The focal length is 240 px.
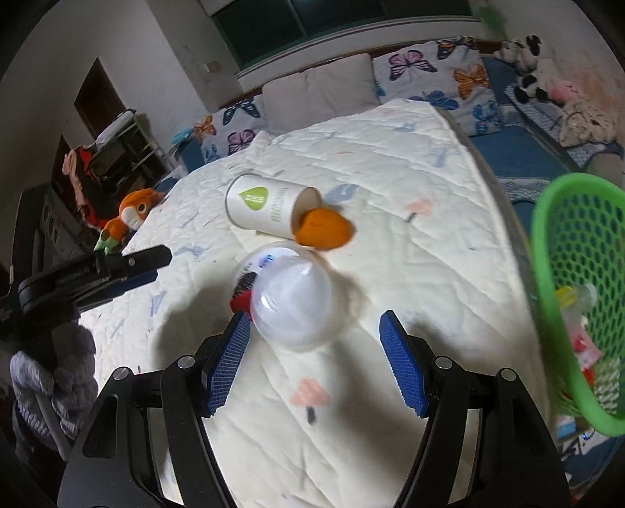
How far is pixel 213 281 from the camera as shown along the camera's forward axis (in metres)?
0.259

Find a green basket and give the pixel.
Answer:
(547, 250)

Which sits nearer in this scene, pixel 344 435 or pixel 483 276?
pixel 344 435

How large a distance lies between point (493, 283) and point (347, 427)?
0.137m

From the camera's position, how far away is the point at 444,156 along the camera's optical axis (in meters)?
0.253

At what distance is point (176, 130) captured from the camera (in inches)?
58.95

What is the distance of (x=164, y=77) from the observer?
114.0cm

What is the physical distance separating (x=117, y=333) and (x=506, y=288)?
1.623 feet

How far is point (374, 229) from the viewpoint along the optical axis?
21.5cm

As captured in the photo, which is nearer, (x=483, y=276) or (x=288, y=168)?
(x=483, y=276)

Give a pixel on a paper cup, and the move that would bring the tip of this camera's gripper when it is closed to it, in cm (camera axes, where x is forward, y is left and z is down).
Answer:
[268,211], offset (8.8, 4.4, -7.4)

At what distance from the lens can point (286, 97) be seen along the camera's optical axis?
1.015 metres

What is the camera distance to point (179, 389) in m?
0.057

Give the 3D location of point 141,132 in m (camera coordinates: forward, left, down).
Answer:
(1.494, 1.494, -1.037)

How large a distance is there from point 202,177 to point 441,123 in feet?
1.919

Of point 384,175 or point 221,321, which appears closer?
point 221,321

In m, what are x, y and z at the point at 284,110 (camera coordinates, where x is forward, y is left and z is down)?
(1.050, 0.152, -0.712)

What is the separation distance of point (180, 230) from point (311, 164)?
27.6cm

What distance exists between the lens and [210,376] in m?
0.068
